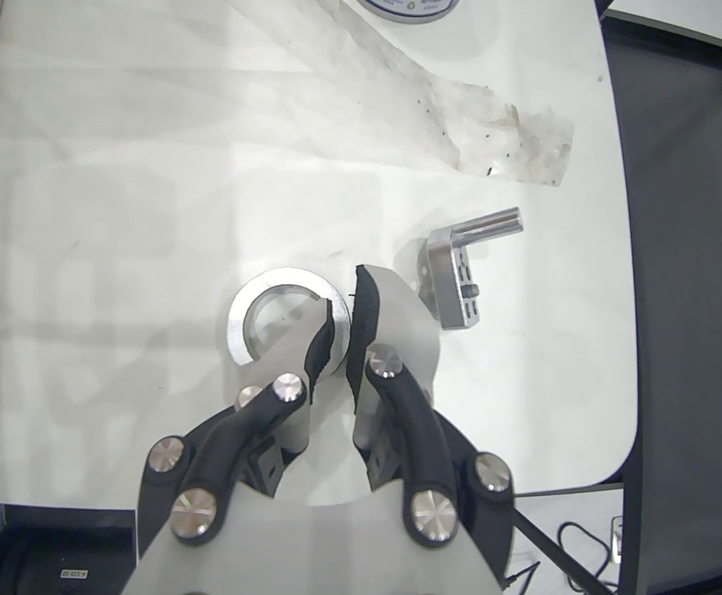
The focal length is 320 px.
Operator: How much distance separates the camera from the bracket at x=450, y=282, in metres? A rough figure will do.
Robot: 0.13 metres.
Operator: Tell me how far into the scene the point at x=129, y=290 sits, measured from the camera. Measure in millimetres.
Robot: 125 millimetres.
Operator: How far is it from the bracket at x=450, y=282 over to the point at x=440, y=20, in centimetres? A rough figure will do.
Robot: 14 centimetres.
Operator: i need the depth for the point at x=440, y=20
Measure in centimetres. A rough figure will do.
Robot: 16 centimetres.
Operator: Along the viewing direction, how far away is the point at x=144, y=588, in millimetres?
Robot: 45 millimetres.
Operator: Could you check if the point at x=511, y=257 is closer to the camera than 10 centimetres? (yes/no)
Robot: No.
